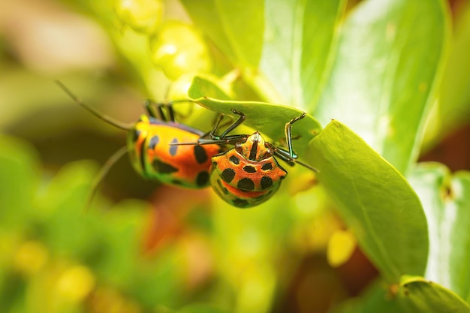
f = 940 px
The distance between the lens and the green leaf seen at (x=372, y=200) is 11.8 centimetres.
